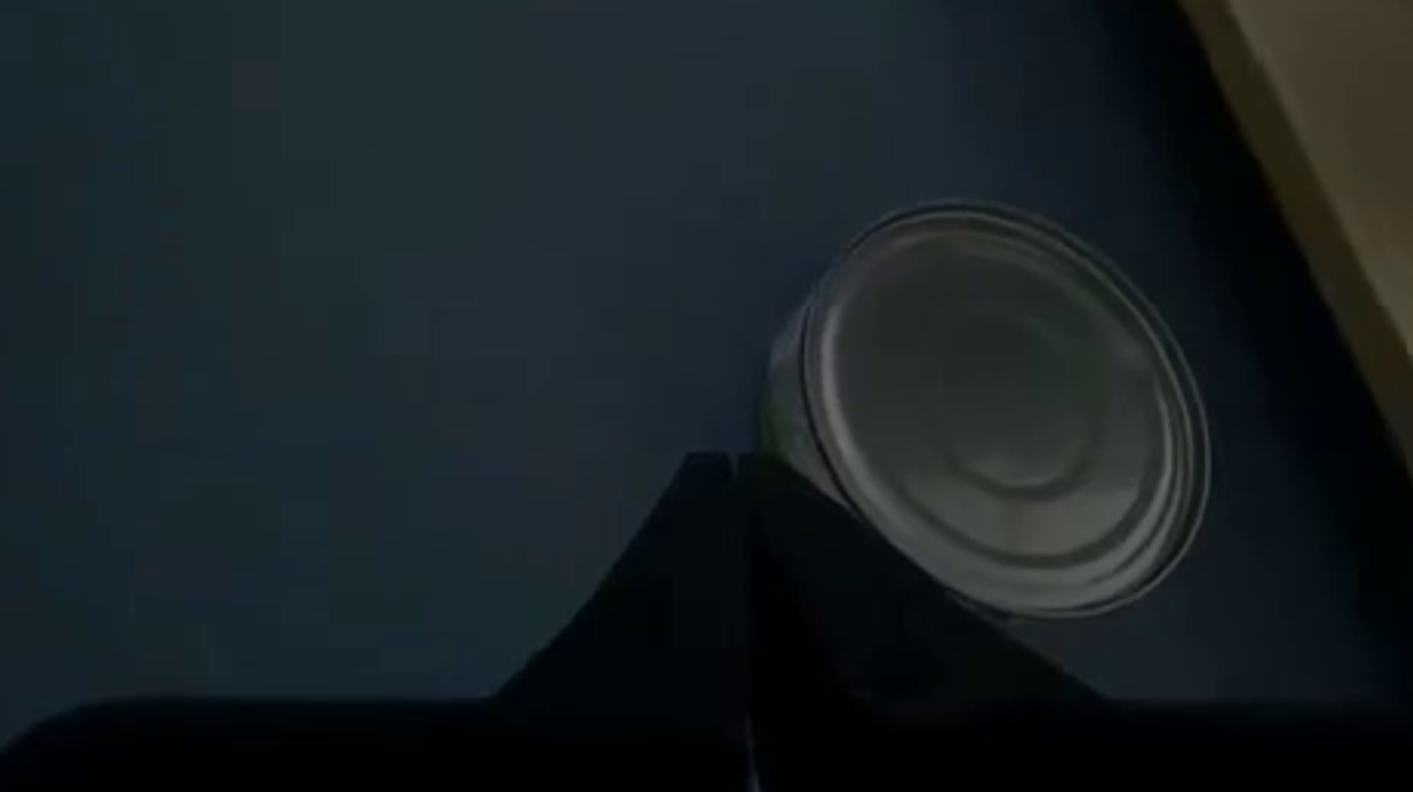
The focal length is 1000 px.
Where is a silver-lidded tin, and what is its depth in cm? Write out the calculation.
Pixel: (1010, 408)
Edge pixels: (830, 271), (1185, 547)
Span in the image = √((1185 − 830)² + (547 − 271)²) = 450 px
True span ≈ 8.3 cm
Distance = focal length × true span ÷ span in the image = 1000 × 8.3 ÷ 450 = 18.4 cm
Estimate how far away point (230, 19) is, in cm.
23.0
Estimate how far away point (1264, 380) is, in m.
0.250
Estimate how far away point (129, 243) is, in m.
0.201
